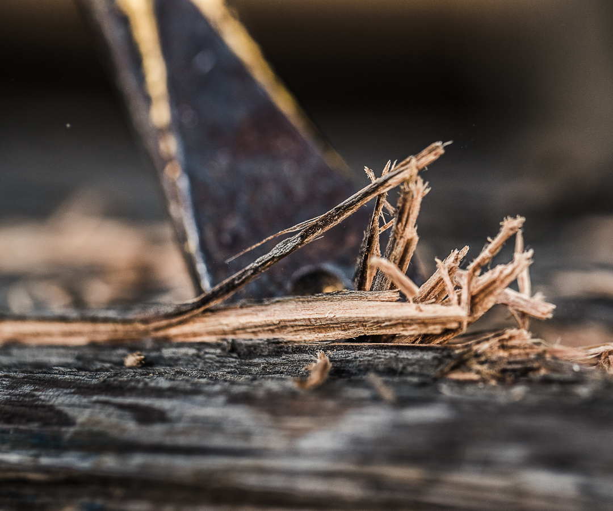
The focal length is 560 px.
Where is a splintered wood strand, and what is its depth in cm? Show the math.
Position in the image: (316, 320)
Edges: (157, 335), (464, 315)
Span in pixels = √((464 − 157)² + (335 − 315)²) = 308 px
Real span ≈ 5.0 cm
Depth = focal length × real span ÷ span in pixels = 560 × 5.0 ÷ 308 = 9.1 cm
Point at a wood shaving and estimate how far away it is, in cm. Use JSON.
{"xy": [315, 372], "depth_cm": 7.9}
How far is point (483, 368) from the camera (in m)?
0.077
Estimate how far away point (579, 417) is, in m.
0.067
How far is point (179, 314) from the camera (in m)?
0.096
